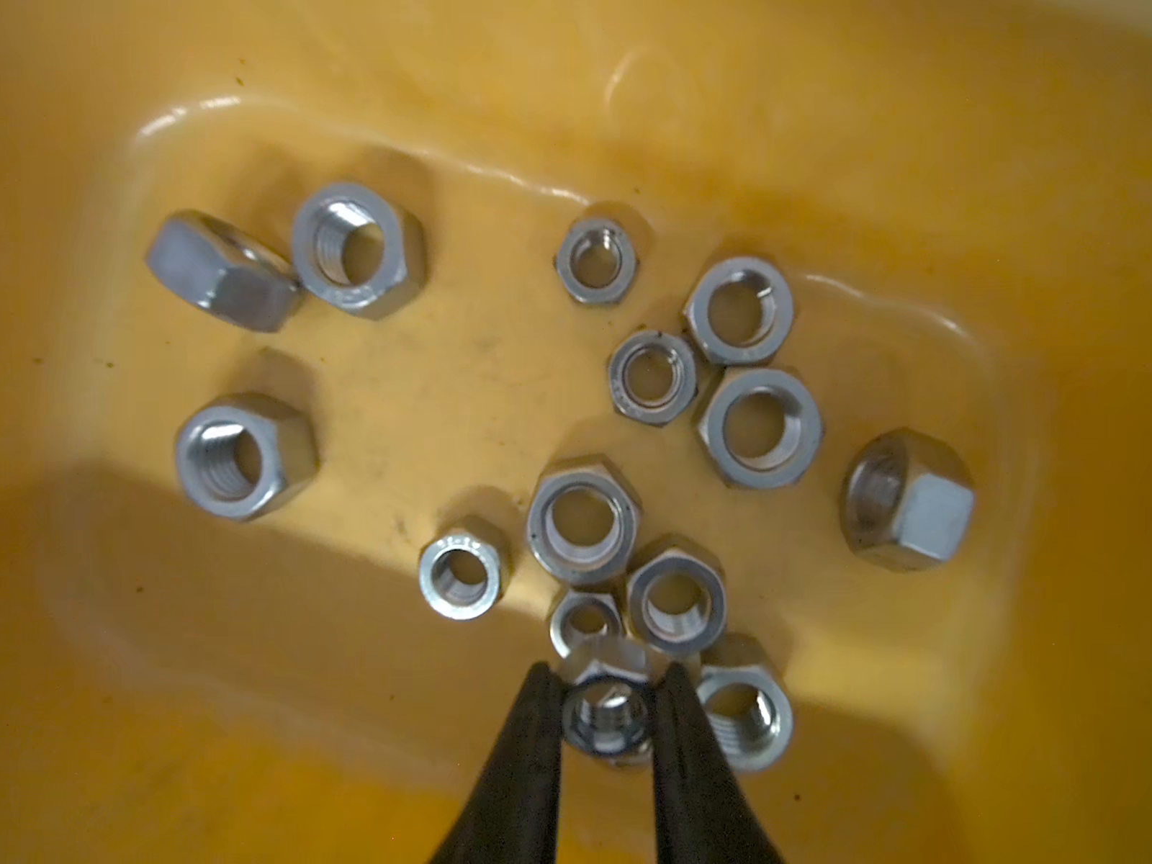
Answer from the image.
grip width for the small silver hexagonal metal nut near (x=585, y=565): 1 in
